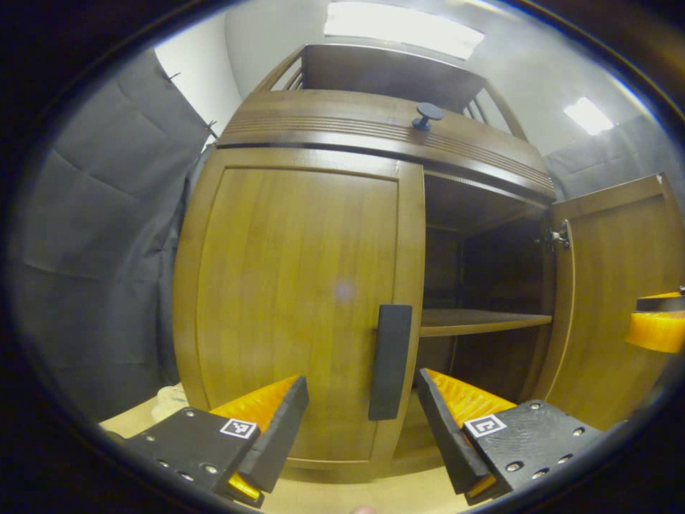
Query: distance camera the point at [349, 373]
I need it in cm.
Result: 5.7 centimetres
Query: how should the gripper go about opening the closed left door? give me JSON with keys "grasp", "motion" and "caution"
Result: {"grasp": "close the jaws on the dark vertical handle", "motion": "pull outward and follow the door's arc as it swings to the left", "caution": "go slowly and don't yank sideways on the hinges"}
Query: distance camera the shoe cabinet at [391, 135]
I need it in cm.
Result: 7.2 centimetres
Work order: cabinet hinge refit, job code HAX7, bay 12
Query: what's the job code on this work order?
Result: HAX7
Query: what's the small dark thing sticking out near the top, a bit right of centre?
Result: It's a round dark knob on the drawer front.
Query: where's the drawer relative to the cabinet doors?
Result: directly above the doors
